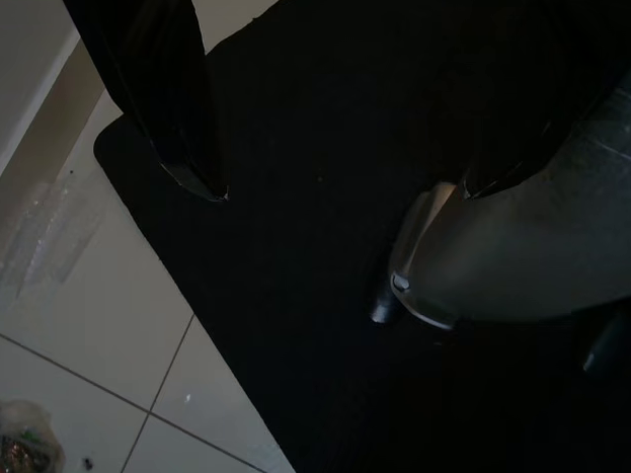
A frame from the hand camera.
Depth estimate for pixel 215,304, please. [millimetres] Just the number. 627
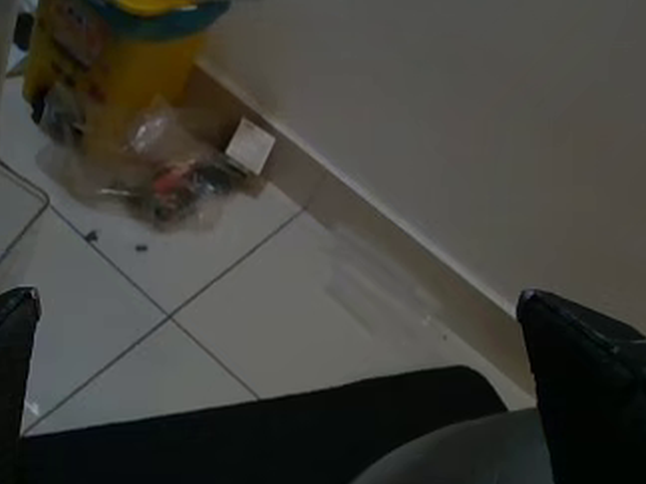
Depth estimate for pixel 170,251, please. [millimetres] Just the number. 1126
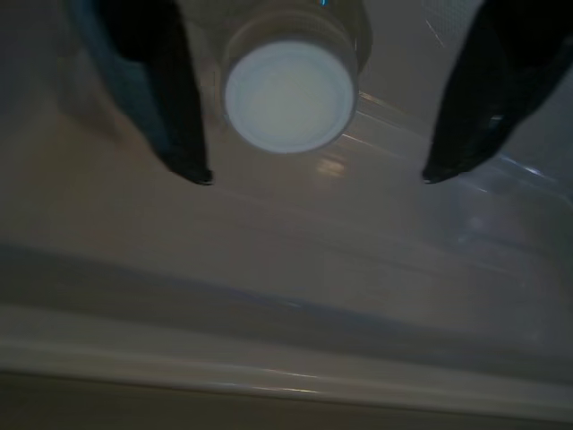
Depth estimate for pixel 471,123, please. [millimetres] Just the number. 81
